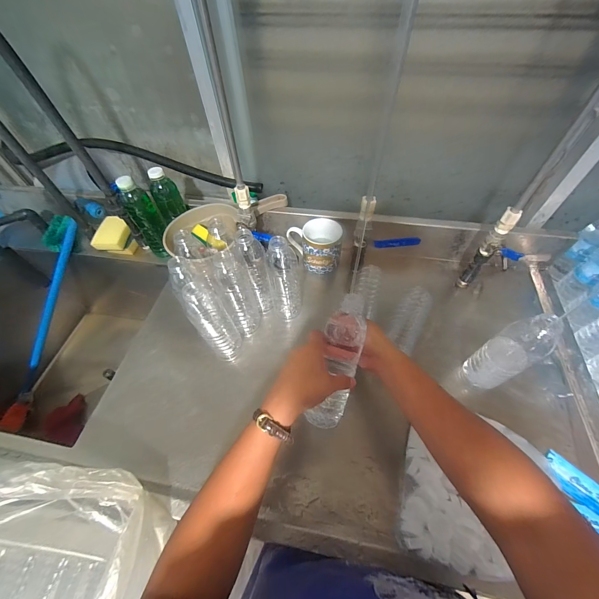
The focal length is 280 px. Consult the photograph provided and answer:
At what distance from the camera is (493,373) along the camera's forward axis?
46.4 centimetres

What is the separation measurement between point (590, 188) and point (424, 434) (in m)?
0.578

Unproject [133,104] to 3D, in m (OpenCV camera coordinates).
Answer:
(-0.384, -0.451, 0.656)

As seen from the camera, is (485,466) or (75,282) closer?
(485,466)

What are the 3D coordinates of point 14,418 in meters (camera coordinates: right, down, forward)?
(-0.811, 0.338, 0.805)

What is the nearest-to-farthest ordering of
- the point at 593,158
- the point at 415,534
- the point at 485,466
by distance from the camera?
1. the point at 485,466
2. the point at 415,534
3. the point at 593,158

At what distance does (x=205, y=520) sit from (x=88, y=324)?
977mm

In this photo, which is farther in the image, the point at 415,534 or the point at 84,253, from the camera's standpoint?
the point at 84,253

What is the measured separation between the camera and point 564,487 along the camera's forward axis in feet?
1.409

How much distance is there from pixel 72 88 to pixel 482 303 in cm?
108.5

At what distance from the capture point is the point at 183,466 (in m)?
0.481

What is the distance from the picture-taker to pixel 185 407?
0.521 metres

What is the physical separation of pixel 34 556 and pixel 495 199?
3.929ft

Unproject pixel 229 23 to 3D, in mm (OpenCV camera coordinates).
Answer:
(-123, -485, 497)

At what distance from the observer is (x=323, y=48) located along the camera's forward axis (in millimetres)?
643

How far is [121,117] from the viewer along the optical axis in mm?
685

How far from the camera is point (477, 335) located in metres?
0.675

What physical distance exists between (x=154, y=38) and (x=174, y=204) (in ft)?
1.001

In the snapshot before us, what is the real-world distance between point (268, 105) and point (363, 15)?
0.889ft

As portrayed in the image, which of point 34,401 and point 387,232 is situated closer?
point 387,232

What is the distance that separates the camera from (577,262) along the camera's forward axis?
1.890ft

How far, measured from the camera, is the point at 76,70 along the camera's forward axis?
617mm

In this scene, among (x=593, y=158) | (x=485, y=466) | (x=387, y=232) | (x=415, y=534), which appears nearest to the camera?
(x=485, y=466)
